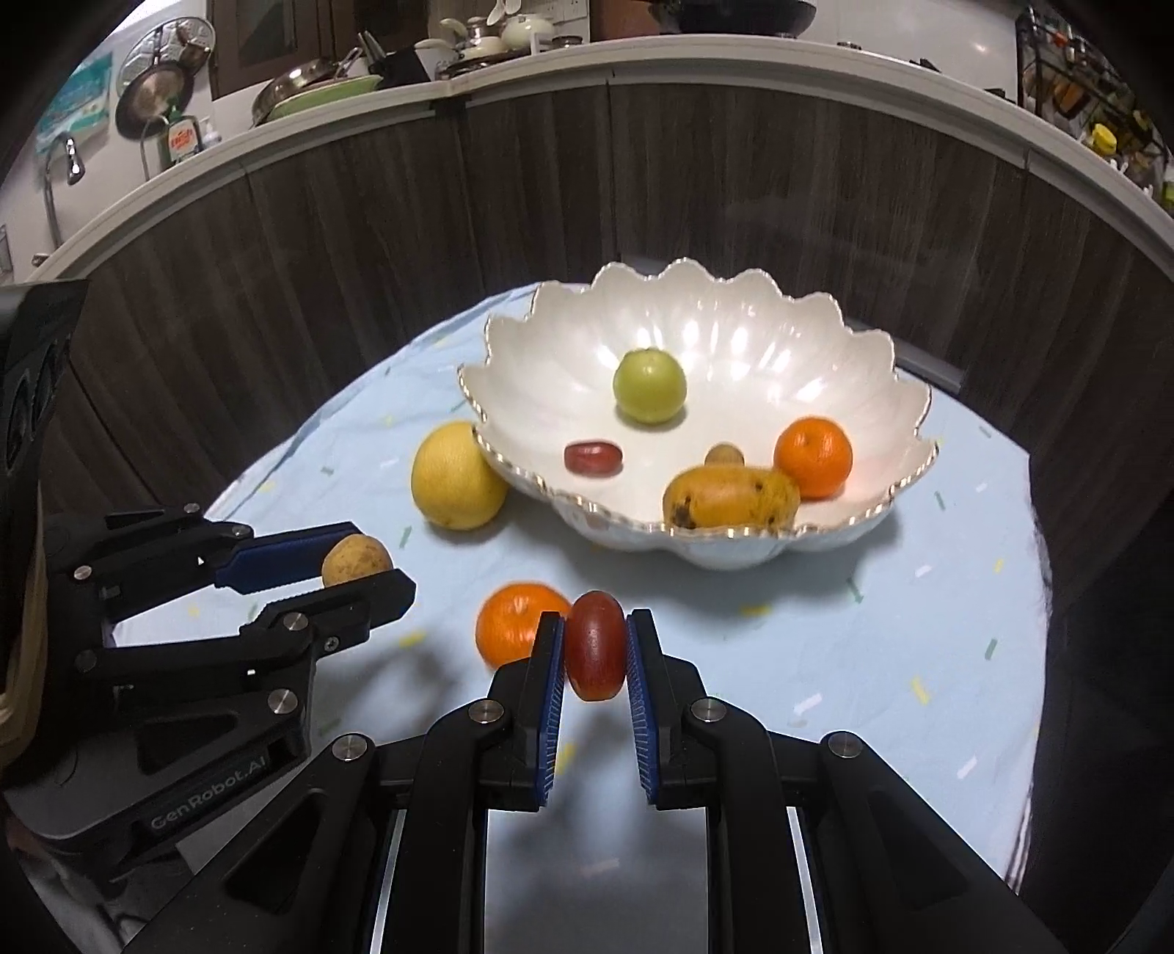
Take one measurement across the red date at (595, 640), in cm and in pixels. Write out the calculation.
Physical size ≈ 3.0 cm
Edges: (594, 702), (597, 591)
Size in pixels = √((597 − 594)² + (702 − 591)²) = 111 px
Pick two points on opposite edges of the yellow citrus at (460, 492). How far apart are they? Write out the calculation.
Physical size ≈ 5.7 cm
Edges: (426, 435), (481, 527)
Size in pixels = √((481 − 426)² + (527 − 435)²) = 107 px
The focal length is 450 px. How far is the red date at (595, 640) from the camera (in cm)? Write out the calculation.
Depth = focal length × physical size ÷ size in pixels = 450 × 3.0 ÷ 111 = 12.2 cm
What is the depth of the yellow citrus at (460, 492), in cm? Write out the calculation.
Depth = focal length × physical size ÷ size in pixels = 450 × 5.7 ÷ 107 = 24.0 cm
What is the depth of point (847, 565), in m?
0.219
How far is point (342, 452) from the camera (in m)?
0.300
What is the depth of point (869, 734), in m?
0.157
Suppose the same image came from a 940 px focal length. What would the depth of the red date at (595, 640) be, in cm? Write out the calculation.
Depth = focal length × physical size ÷ size in pixels = 940 × 3.0 ÷ 111 = 25.4 cm
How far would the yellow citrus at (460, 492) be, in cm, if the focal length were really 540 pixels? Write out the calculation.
Depth = focal length × physical size ÷ size in pixels = 540 × 5.7 ÷ 107 = 28.8 cm
